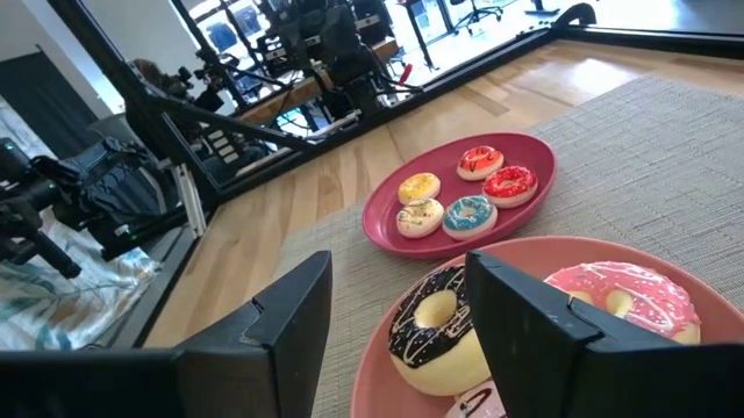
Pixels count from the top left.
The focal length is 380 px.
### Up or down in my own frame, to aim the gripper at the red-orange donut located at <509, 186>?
down

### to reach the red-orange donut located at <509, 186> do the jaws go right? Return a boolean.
true

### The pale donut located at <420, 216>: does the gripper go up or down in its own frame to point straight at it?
down

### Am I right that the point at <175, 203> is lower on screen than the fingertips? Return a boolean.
false

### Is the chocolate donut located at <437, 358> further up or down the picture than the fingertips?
down

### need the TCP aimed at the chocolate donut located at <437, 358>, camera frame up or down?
down

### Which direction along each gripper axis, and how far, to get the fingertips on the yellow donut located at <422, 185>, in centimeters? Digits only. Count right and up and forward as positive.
[4.5, -6.5, 30.0]

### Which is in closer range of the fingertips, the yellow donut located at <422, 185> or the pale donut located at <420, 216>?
pale donut

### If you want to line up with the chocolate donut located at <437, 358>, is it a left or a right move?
right

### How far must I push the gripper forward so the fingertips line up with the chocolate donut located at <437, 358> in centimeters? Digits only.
5.8

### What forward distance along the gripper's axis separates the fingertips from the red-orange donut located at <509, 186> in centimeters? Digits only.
22.8

